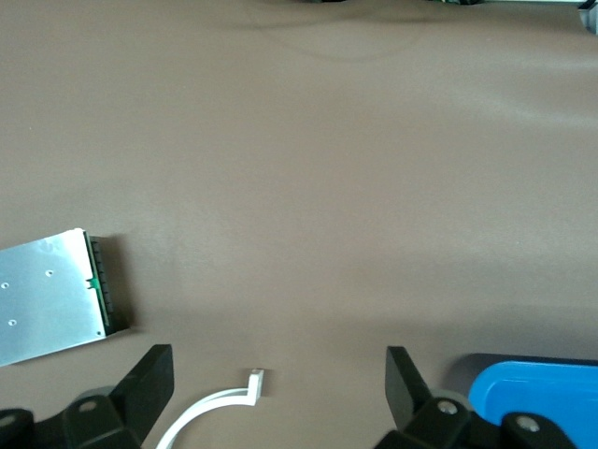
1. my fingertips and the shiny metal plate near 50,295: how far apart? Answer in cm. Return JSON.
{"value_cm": 25.7}
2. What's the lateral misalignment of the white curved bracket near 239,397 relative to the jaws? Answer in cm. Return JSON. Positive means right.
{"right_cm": -4.4}
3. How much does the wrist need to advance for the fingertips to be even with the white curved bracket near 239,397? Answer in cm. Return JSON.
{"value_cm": 14.0}
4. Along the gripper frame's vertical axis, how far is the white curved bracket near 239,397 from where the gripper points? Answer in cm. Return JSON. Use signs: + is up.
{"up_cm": -9.6}
